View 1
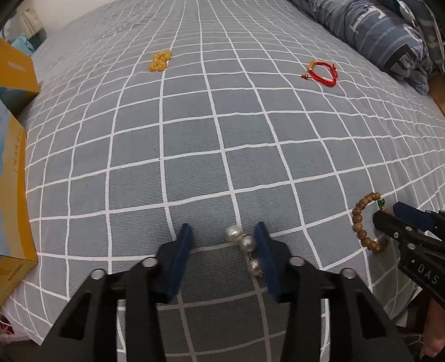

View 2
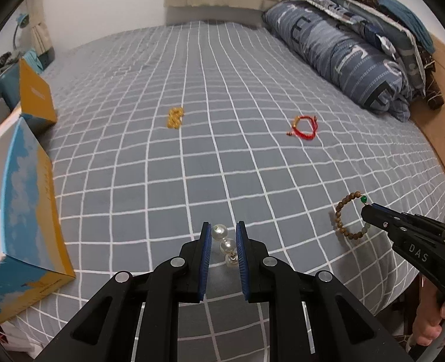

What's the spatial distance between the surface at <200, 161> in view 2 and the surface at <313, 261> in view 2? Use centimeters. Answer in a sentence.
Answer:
A straight line from the surface at <200, 161> in view 2 to the surface at <313, 261> in view 2 would be 19 centimeters long.
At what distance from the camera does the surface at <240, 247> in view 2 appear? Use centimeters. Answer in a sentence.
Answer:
The surface at <240, 247> in view 2 lies at roughly 9 centimeters from the camera.
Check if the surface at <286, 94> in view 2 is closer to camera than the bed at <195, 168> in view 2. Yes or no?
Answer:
no
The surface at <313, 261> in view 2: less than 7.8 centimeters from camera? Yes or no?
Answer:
no
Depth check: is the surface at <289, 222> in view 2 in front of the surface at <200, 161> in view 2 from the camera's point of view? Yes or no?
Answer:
yes
